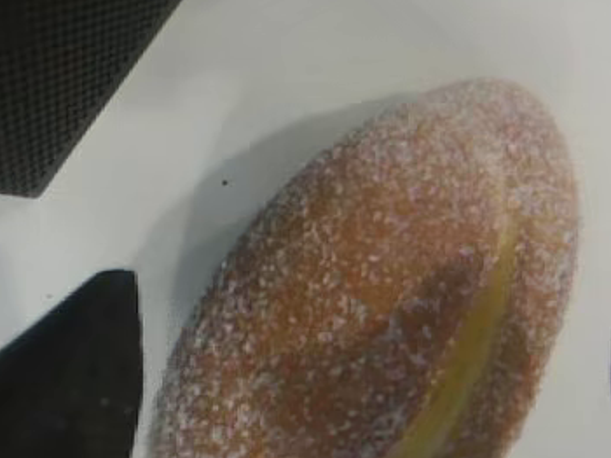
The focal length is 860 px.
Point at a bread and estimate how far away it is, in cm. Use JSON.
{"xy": [355, 367], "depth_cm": 14.1}
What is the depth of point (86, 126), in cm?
20.8
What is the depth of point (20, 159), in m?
0.19
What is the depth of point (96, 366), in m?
0.10
